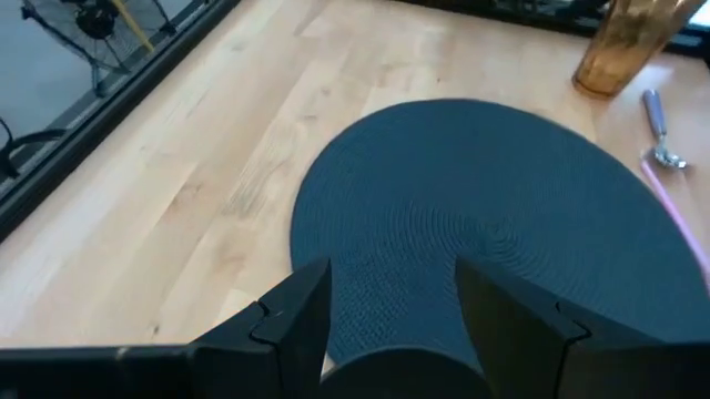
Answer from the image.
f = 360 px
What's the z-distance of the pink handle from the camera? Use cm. Approx. 38.7 cm.
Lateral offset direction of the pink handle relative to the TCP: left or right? Right.
